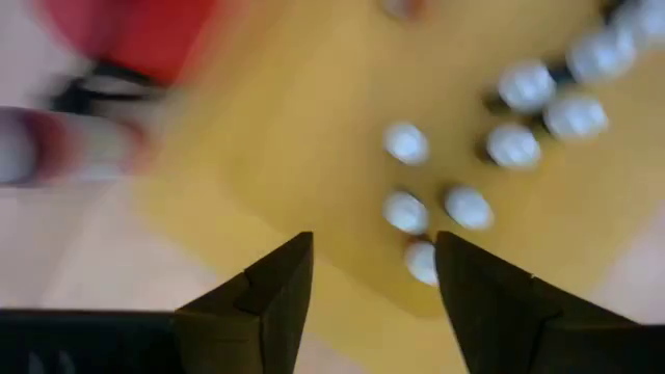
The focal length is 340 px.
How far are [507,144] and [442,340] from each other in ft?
0.42

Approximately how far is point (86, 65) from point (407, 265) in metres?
0.21

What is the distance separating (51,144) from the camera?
13.8cm

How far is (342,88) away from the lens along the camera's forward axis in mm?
196

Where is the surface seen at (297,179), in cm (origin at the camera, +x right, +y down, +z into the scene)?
(-2.3, -0.7, 20.4)

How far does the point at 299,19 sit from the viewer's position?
0.632 feet

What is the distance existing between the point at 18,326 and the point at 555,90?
8.83 inches

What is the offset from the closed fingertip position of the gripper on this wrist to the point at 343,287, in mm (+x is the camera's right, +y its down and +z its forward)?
(-5, 41, 100)

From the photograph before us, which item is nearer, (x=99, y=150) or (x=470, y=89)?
(x=99, y=150)

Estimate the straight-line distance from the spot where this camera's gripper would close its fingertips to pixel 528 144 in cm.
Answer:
9.7

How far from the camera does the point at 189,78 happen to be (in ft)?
0.66

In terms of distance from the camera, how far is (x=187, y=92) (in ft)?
0.66

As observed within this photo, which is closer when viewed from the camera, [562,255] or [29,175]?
[29,175]

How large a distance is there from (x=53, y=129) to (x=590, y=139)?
26.9 centimetres

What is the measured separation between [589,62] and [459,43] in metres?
0.06

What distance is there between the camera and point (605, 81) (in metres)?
0.19

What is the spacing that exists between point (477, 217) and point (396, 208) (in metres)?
0.04

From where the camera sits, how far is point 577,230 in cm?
19.7

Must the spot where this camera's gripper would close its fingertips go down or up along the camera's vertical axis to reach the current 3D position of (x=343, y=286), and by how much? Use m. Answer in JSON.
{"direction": "down", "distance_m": 0.041}

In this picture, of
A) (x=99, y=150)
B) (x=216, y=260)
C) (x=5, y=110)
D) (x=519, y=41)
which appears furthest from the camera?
(x=216, y=260)

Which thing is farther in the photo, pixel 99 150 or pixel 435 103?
pixel 435 103

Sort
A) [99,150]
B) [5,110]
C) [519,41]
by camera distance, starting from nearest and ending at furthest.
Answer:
[5,110] → [99,150] → [519,41]

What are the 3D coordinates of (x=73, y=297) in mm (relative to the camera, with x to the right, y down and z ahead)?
(-174, 71, 221)

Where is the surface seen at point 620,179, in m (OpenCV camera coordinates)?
(0.165, -0.007, 0.192)

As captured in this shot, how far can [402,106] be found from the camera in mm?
195

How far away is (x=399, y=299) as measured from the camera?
209mm

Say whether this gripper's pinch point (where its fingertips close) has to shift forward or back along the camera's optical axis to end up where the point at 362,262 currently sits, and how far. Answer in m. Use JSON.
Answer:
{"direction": "forward", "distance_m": 0.098}
